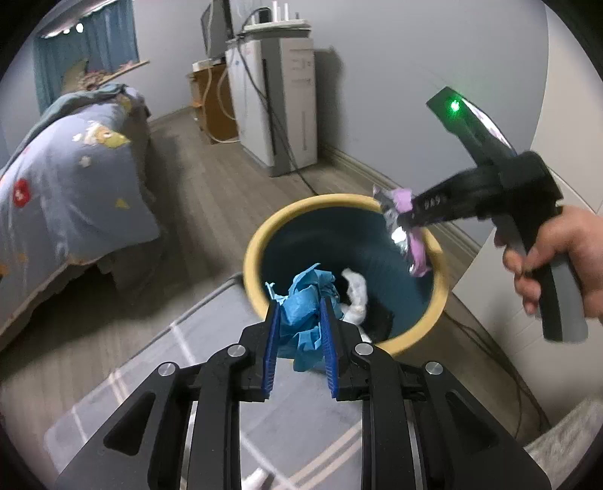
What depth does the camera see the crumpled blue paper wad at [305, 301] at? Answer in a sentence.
The crumpled blue paper wad at [305, 301] sits about 122 mm away.
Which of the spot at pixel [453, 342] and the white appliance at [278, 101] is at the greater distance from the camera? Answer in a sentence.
The white appliance at [278, 101] is the farther one.
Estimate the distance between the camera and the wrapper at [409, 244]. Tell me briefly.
Close to 237 mm.
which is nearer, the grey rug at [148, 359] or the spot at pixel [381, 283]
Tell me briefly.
Going with the grey rug at [148, 359].
